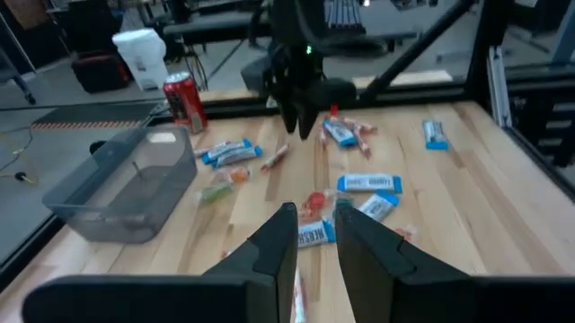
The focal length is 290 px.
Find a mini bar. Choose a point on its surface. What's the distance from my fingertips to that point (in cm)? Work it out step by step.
Where the fingertips would meet: pixel (317, 215), depth ≈ 11.0 cm
Mini bar: pixel (313, 235), depth ≈ 36.6 cm
Ahead = object depth - fingertip depth = 36.6 - 11.0 = 25.6 cm
Right of the fingertips ≈ 1.9 cm
Down from the fingertips ≈ 7.1 cm
Straight-line distance = √(ahead² + right² + down²) = √(25.6² + 1.9² + 7.1²) = 26.6 cm
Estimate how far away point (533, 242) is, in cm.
32.7
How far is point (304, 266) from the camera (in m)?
0.343
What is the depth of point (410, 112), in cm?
60.0
